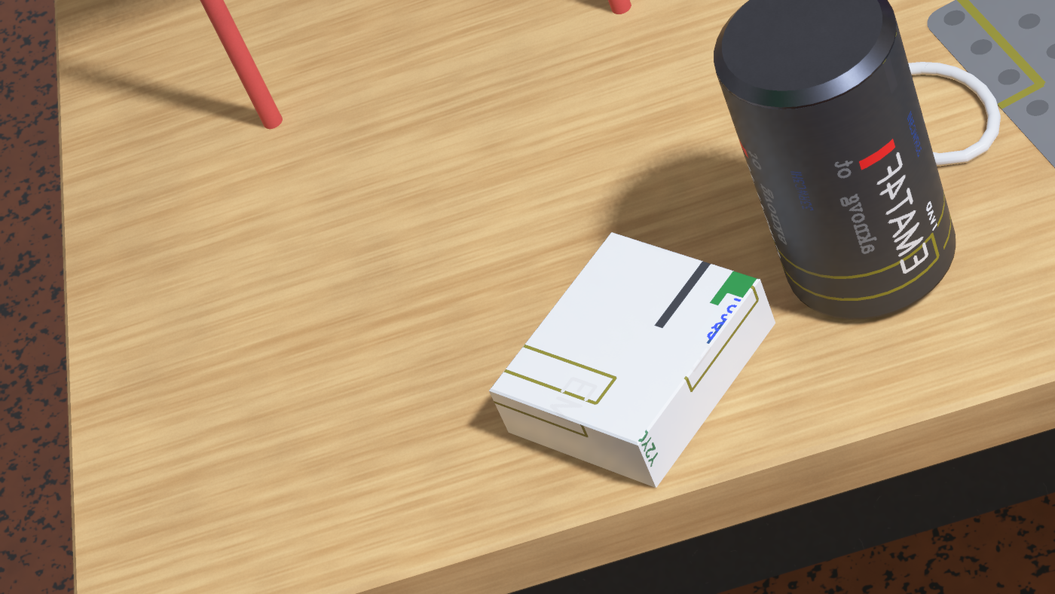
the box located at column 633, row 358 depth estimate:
107.1 centimetres
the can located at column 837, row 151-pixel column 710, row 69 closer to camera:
The can located at column 837, row 151
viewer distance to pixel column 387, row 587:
107.4 centimetres
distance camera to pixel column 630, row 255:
110.7 centimetres
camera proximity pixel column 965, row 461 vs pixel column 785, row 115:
Pixel column 785, row 115
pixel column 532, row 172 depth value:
119.3 centimetres
